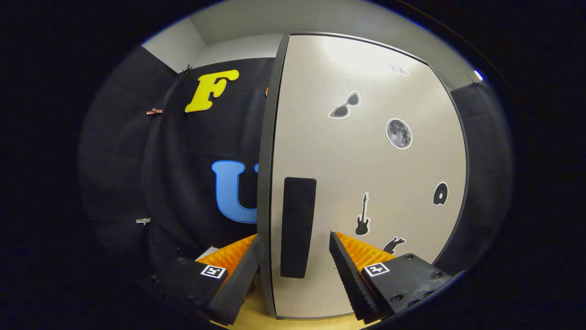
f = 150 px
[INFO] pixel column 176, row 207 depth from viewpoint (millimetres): 536
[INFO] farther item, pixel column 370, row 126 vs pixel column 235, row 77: pixel column 235, row 77
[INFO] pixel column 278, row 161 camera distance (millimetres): 159
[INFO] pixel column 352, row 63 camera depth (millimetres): 156
